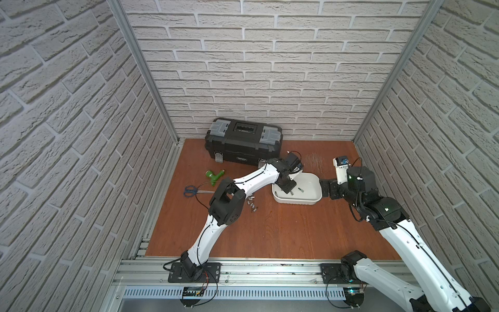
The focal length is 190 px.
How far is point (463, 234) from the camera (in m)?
0.612
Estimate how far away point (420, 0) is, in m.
0.723
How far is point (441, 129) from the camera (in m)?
0.680
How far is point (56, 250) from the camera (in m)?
0.520
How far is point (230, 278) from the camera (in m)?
0.743
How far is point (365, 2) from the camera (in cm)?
71.0
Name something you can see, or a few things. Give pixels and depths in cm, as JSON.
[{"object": "white plastic storage box", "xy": [308, 190], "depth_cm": 98.4}, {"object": "aluminium front rail", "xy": [250, 280], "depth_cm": 74.1}, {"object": "blue handled scissors", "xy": [190, 190], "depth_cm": 98.7}, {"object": "black plastic toolbox", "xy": [228, 141], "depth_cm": 98.2}]
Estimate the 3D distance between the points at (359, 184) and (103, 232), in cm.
87.2
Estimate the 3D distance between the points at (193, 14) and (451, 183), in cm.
113.2
